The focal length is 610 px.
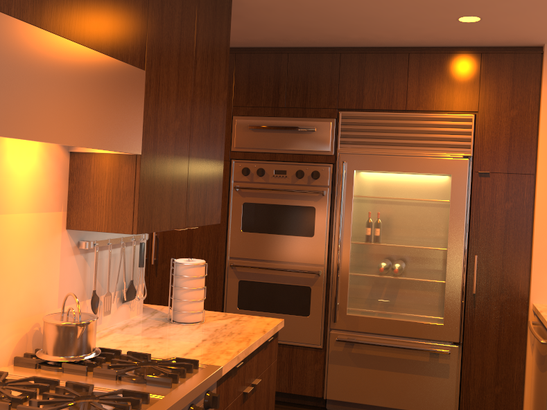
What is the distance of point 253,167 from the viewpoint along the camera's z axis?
14.7ft

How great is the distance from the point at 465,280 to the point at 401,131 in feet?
3.84

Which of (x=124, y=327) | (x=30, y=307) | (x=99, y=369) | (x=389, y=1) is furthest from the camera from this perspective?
(x=389, y=1)

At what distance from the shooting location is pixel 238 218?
14.8ft

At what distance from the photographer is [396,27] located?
3707mm

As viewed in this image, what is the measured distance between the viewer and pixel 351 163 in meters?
4.26

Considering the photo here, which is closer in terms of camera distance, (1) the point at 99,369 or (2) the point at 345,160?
(1) the point at 99,369

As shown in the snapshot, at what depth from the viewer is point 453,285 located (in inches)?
161

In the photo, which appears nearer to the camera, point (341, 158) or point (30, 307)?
point (30, 307)

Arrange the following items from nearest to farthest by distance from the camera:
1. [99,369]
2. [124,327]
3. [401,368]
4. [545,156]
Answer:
[99,369]
[124,327]
[545,156]
[401,368]

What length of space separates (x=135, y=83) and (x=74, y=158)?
41cm

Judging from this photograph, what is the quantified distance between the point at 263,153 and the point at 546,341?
2.23 meters

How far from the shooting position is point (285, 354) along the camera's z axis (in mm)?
4438

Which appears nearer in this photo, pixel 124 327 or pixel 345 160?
pixel 124 327

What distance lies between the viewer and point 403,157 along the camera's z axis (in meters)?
4.16

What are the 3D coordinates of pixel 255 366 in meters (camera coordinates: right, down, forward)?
(-0.08, 0.72, 2.77)

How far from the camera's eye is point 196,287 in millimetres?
2901

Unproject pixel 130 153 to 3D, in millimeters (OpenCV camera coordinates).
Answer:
(-522, -189, 2263)

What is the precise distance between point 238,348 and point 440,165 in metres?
2.18

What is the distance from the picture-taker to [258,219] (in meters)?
4.47

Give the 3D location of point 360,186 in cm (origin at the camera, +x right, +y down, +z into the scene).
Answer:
(61, -13, 427)

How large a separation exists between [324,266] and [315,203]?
456mm

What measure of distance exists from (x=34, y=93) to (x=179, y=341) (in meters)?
1.27
